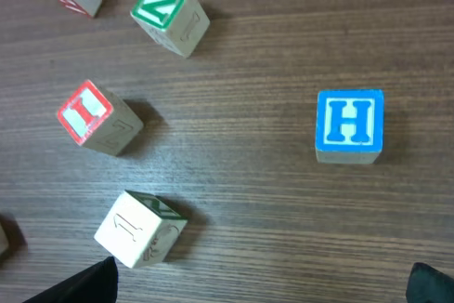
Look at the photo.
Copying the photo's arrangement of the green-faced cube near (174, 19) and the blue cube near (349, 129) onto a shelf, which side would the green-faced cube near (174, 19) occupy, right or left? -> left
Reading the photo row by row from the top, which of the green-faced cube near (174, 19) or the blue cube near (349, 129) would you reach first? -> the green-faced cube
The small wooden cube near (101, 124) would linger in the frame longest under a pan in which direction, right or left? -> left
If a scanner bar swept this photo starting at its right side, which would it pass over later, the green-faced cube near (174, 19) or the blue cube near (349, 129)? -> the green-faced cube
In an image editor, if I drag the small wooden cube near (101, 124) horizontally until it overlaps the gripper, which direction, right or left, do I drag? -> right
